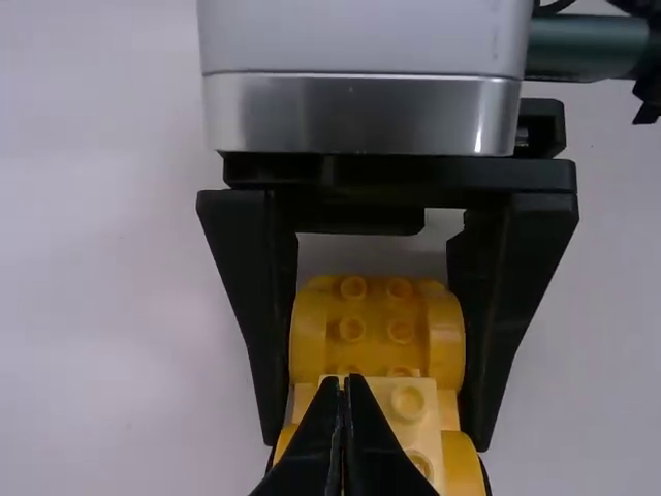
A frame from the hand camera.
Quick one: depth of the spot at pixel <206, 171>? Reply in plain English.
The distance between the lens and the spot at pixel <206, 171> is 0.221 m.
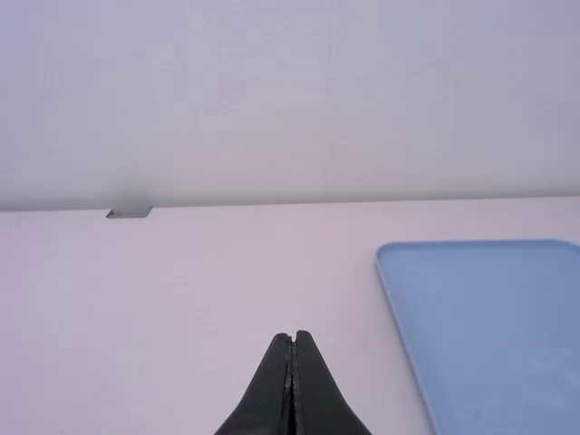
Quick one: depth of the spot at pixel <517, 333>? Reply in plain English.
The distance between the lens and the spot at pixel <517, 333> is 0.333 m.
